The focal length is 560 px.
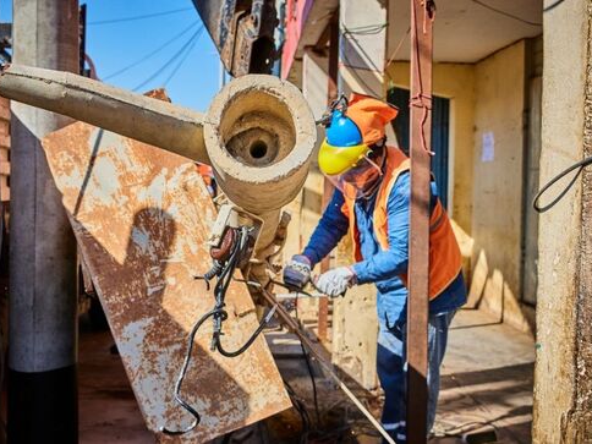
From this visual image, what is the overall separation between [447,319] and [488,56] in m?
6.28

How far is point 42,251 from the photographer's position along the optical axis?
10.4ft

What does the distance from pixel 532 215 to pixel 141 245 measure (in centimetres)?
600

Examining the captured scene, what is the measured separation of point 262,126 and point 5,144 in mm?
3739

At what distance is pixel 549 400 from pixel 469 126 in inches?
286

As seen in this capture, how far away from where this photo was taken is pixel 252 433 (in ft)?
13.0

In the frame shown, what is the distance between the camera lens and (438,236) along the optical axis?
11.6 feet

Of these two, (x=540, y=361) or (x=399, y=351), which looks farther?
(x=399, y=351)

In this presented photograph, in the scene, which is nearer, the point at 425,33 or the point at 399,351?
the point at 425,33

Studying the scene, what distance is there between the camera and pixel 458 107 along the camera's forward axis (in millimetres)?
9233

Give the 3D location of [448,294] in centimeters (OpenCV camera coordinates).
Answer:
(97, 46, 362)

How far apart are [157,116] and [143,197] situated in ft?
3.28

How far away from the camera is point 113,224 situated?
2880 mm

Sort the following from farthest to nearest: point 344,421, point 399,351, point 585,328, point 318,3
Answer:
point 318,3 > point 344,421 > point 399,351 > point 585,328

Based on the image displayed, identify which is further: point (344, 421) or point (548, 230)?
point (344, 421)

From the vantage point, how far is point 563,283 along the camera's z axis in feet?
8.30

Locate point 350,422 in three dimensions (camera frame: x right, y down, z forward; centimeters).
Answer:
(42, 154, 434)

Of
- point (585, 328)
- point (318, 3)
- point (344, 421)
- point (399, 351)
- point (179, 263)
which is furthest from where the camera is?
point (318, 3)

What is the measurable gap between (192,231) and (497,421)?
10.1ft

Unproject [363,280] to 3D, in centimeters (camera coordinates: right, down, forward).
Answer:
(40, 34, 332)

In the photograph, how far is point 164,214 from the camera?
9.60 ft

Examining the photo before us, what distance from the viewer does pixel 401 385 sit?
3600mm

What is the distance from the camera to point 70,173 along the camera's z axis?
2.90m
